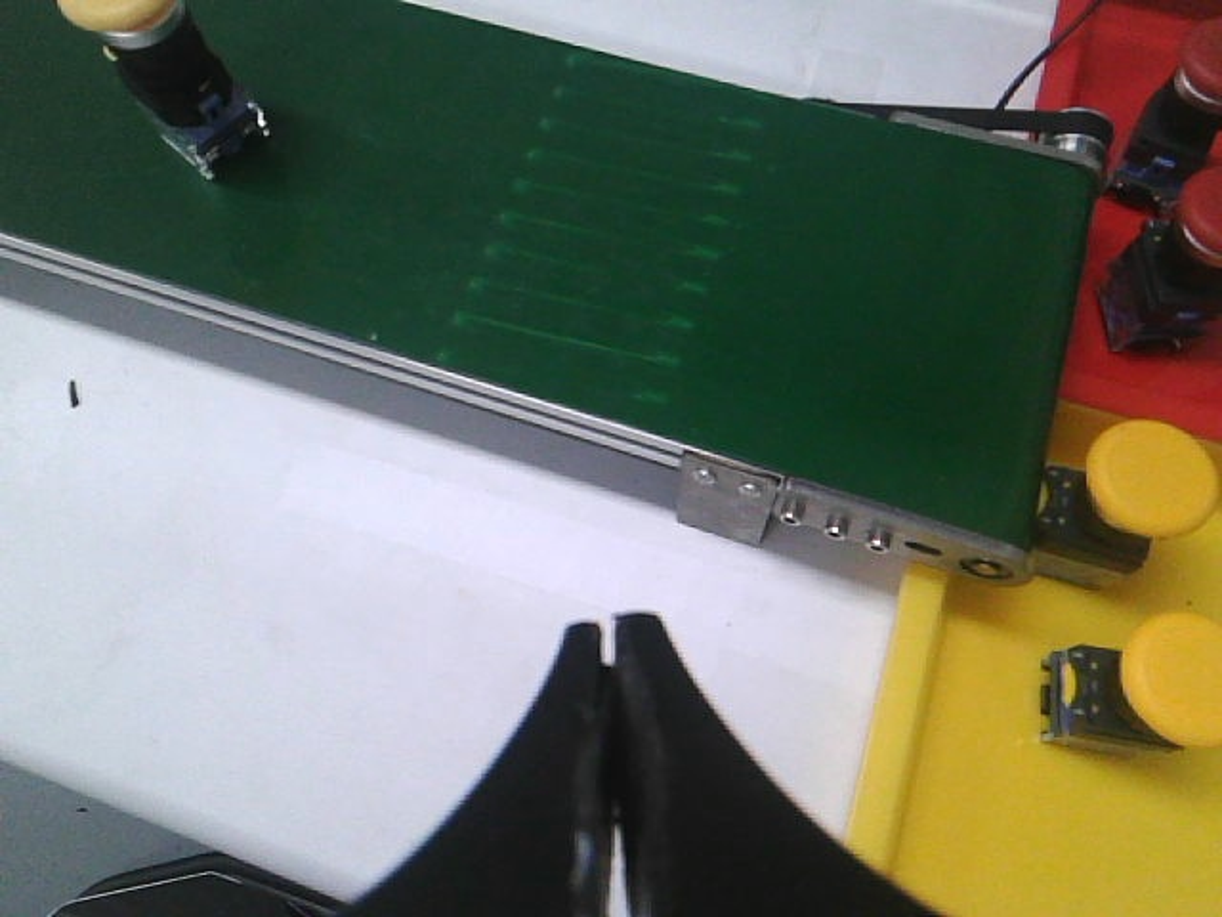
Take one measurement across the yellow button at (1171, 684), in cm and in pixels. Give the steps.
Real size ≈ 3.5 cm
Endpoints: (1171, 612), (1171, 740)
Size in the image = 740 - 612 = 128 px
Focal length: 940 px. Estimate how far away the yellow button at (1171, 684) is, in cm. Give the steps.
Distance from the camera = focal length × real size / size in the image = 940 × 3.5 / 128 = 25.7 cm
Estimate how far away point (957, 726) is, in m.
0.333
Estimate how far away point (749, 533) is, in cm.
35.1
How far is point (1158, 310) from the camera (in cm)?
35.6
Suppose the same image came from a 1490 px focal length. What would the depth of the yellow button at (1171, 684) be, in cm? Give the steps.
Distance from the camera = focal length × real size / size in the image = 1490 × 3.5 / 128 = 40.7 cm
